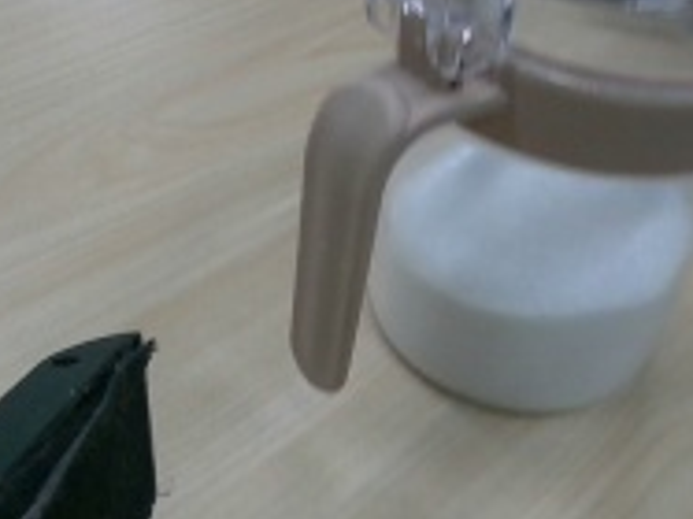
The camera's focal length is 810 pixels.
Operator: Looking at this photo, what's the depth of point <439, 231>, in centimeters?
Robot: Estimated at 17.6 cm.
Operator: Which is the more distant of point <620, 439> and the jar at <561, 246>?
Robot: Point <620, 439> is further away.
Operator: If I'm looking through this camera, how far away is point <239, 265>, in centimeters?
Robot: Maybe 23.2 cm.
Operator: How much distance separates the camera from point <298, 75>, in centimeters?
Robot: Approximately 30.5 cm.
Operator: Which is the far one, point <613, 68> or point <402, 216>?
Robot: Point <402, 216> is more distant.
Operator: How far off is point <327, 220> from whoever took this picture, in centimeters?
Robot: Point <327, 220> sits about 14.7 cm away.
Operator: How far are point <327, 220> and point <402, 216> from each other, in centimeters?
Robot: approx 4.0 cm
